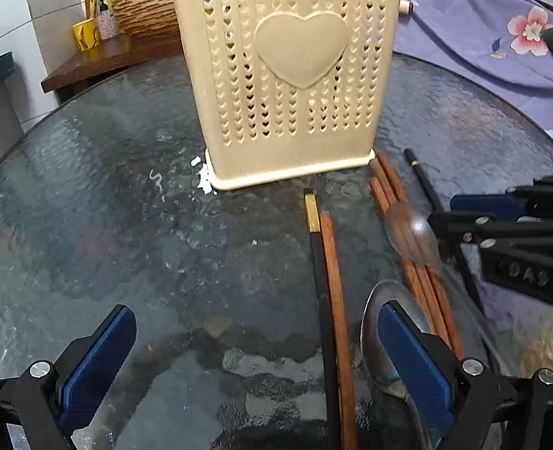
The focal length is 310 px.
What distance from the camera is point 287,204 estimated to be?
20.9 cm

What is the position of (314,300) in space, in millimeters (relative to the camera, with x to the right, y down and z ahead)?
(21, 40, 159)

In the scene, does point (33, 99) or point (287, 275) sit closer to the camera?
point (287, 275)

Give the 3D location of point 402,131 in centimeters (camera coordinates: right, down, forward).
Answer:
(12.8, -9.2, 27.8)

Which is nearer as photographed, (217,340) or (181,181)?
(217,340)

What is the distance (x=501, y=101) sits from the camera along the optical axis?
364mm

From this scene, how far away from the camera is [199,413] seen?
118mm

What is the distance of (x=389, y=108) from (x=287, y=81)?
0.649 ft

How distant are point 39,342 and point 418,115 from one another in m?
0.401

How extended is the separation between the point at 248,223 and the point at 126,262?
0.277 feet

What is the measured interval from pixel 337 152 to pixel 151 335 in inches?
6.97

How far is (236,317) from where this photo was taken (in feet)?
0.503

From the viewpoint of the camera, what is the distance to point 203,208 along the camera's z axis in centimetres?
20.9

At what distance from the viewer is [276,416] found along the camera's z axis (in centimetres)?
11.8

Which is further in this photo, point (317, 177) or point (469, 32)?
point (469, 32)

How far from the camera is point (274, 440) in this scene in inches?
4.33

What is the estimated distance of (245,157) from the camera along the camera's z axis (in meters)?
0.205

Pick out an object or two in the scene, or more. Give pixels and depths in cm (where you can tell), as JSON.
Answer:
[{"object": "glass table", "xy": [84, 231]}, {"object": "metal spoon", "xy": [372, 336]}, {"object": "black gold-banded chopstick", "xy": [324, 305], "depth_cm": 15.2}, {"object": "brown chopstick", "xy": [340, 330], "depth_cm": 14.0}, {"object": "beige utensil holder", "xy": [287, 82], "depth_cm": 16.8}]
